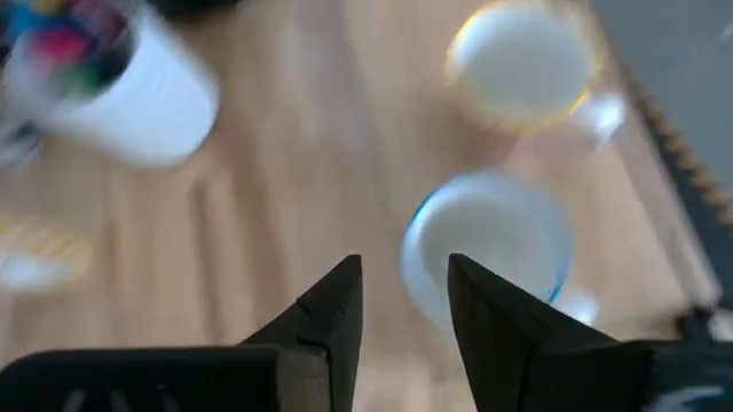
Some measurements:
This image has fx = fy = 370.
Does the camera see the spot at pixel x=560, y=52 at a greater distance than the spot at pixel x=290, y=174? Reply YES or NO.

NO

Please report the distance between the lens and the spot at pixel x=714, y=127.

approx. 1.132 m

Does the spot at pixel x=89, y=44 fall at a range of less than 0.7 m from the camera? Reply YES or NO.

YES

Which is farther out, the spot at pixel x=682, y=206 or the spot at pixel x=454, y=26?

the spot at pixel x=454, y=26

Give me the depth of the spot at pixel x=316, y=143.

approx. 0.387 m

